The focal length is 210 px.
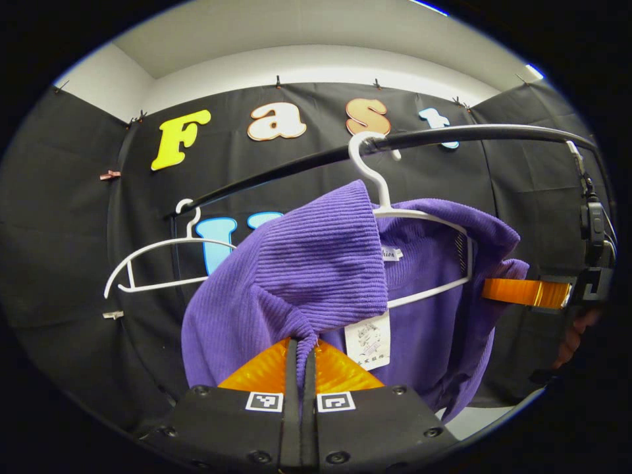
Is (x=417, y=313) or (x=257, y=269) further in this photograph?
(x=417, y=313)

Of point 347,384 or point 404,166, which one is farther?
point 404,166

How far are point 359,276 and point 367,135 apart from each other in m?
0.156

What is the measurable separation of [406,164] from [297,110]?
518mm

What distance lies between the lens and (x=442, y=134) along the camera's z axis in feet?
0.486

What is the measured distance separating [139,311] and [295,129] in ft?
3.654

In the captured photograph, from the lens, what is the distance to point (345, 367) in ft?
0.309

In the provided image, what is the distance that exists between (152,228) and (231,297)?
798 mm

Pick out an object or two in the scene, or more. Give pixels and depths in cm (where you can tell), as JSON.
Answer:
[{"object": "purple garment", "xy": [301, 276], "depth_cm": 12.8}, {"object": "white hanger", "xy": [386, 210]}, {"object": "black rail", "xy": [473, 135]}, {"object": "empty hanger", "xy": [157, 260]}]

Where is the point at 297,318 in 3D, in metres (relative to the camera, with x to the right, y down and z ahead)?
(-0.011, 0.059, 0.124)

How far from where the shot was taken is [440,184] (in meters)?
0.755

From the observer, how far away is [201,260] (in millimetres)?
681

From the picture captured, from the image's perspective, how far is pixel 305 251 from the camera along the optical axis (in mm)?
131

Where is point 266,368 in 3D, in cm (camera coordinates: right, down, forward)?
(-2.5, 8.0, 8.9)

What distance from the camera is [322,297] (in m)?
0.127

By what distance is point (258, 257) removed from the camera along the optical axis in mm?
134

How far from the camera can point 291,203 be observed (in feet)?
2.376

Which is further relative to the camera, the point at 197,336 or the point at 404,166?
the point at 404,166
